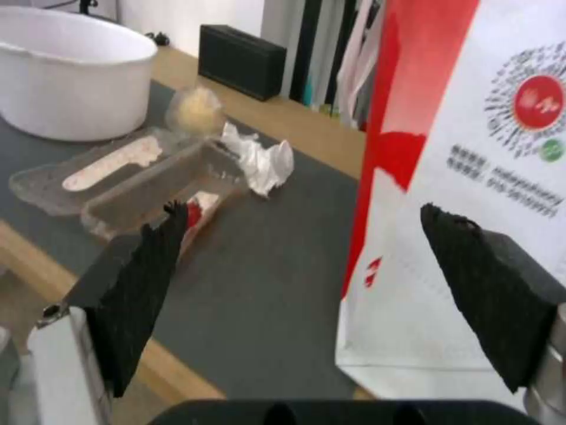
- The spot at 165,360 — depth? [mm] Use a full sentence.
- The spot at 165,360 has a depth from the camera of 230 mm.
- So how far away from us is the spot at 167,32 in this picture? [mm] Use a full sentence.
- The spot at 167,32 appears at a camera distance of 945 mm.
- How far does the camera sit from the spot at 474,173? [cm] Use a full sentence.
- The camera sees the spot at 474,173 at a depth of 17.8 cm.
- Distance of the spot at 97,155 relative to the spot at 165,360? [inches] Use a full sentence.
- The actual distance between the spot at 165,360 and the spot at 97,155 is close to 10.2 in.
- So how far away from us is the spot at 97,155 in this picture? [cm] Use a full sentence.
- The spot at 97,155 appears at a camera distance of 38.0 cm.
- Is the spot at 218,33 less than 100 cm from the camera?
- Yep
